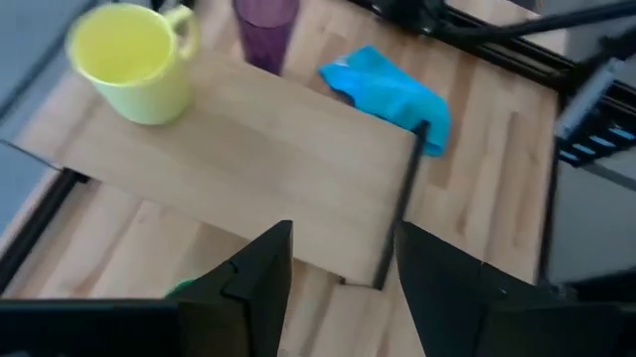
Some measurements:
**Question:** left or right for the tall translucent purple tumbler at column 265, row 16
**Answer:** Left.

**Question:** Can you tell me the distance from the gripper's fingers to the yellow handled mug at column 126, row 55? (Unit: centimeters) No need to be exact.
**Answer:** Approx. 33 cm.

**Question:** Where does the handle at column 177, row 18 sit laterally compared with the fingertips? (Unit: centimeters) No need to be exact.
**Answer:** Left by 15 cm.

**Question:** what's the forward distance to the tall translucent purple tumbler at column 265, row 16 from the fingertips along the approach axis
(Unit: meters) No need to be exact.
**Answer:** Approx. 0.40 m.

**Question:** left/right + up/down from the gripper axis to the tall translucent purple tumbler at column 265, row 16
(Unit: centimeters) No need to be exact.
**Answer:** Left by 9 cm / up by 12 cm.

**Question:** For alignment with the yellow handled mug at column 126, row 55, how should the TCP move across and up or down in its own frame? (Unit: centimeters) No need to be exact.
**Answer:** Left by 20 cm / up by 7 cm.

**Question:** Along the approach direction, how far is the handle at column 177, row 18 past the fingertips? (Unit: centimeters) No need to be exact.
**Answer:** Approx. 25 cm.

